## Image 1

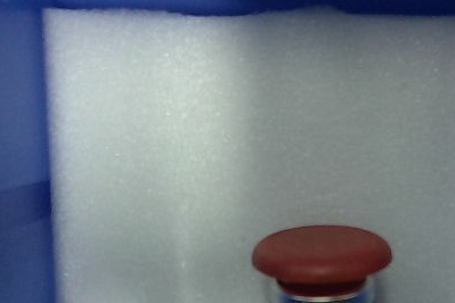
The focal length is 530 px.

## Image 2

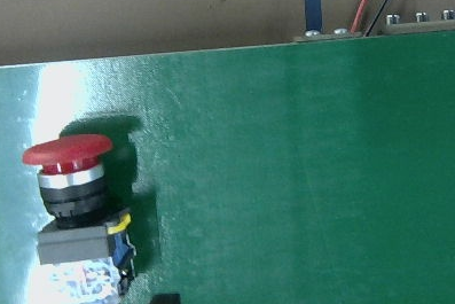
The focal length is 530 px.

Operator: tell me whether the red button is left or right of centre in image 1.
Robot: Right.
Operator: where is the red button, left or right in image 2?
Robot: Left.
